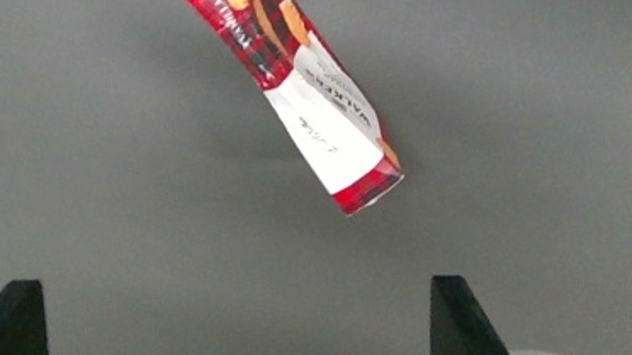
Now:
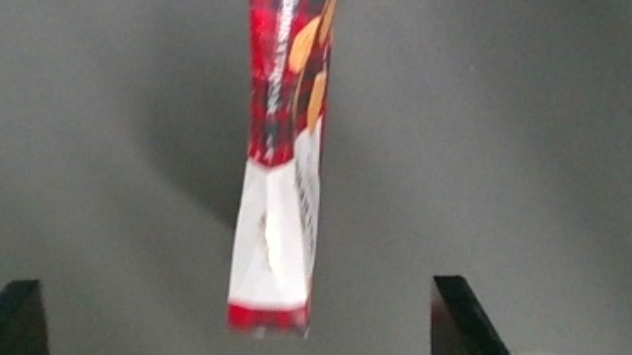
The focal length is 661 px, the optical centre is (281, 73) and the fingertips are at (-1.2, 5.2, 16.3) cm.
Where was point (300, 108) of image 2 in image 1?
[281, 34]
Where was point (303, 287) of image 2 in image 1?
[374, 146]
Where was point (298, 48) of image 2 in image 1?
out of view
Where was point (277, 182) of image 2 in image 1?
[291, 88]
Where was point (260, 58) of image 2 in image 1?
[213, 18]
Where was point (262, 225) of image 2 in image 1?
[304, 123]
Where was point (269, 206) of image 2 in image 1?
[297, 107]
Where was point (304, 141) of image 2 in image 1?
[306, 55]
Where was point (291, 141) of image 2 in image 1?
[284, 58]
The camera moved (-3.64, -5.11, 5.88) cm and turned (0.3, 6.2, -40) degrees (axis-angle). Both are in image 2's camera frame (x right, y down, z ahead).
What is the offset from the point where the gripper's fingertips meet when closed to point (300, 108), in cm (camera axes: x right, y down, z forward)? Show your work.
In image 1: (281, 34)
Lens distortion: small
Corrected for the turn = (281, 34) rotated by (-0.3, -6.2, 40) degrees = (239, 22)
Disparity in y = 22 - 108 = -86 px
Pixels from centre = 22 - 73 = -51 px
Depth = (focal length · move down - pixels from centre · move ahead) / disparity = (661 · (-5.11) - (-51) · 5.88) / (-86) = (-3377.71 - (-299.88)) / (-86) = -3077.83 / (-86) = 35.8 cm
Right of the camera = (x - centre x) · depth / focal length = (300 - 281) · 35.8 / 661 = 1.0 cm
Down from the camera = (y - centre y) · depth / focal length = (108 - 73) · 35.8 / 661 = 1.9 cm
From the fingertips = (right, down, depth) - fingertips = (1.0, 1.9, 35.8) - (-1.2, 5.2, 16.3) = (2.2, -3.3, 19.5) cm
Between the fingers? no
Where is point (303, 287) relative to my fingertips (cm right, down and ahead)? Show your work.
In image 1: (374, 146)
Lens distortion: small
Corrected for the turn = (374, 146) rotated by (-0.3, -6.2, 40) degrees = (238, 168)
Disparity in y = 168 - 287 = -119 px
Pixels from centre = 168 - 73 = 95 px
Depth = (focal length · move down - pixels from centre · move ahead) / disparity = (661 · (-5.11) - 95 · 5.88) / (-119) = (-3377.71 - 558.6) / (-119) = -3936.31 / (-119) = 33.1 cm
Right of the camera = (x - centre x) · depth / focal length = (303 - 281) · 33.1 / 661 = 1.1 cm
Down from the camera = (y - centre y) · depth / focal length = (287 - 73) · 33.1 / 661 = 10.7 cm
From the fingertips = (right, down, depth) - fingertips = (1.1, 10.7, 33.1) - (-1.2, 5.2, 16.3) = (2.3, 5.5, 16.8) cm
Between the fingers? no
